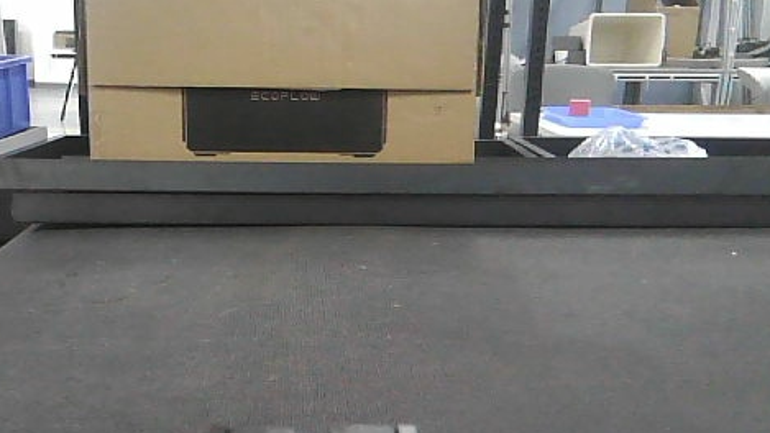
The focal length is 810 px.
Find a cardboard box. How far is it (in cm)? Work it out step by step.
Position in the image: (225, 68)
Edge pixels: (88, 67), (474, 70)
Size in the image = √((474 − 88)² + (70 − 67)²) = 386 px
Physical size ≈ 45.0 cm
Distance from the camera = focal length × physical size / size in the image = 810 × 45.0 / 386 = 94.4 cm
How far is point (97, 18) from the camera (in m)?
0.935
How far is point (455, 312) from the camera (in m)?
0.685
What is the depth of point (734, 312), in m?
0.690
